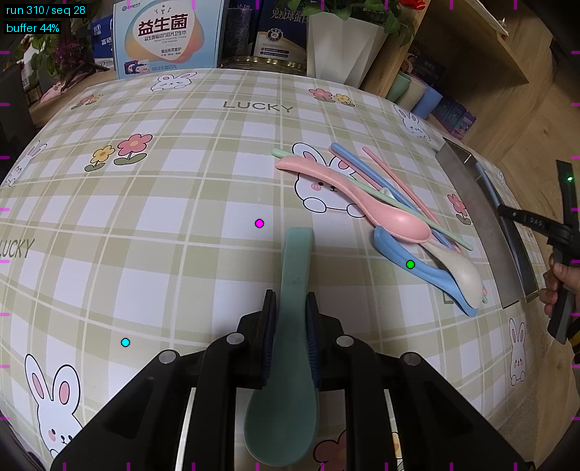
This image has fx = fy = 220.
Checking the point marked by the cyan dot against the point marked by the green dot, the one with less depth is the point marked by the cyan dot.
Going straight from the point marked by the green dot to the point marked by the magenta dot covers 12.4 cm.
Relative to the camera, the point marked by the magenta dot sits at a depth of 15.8 cm.
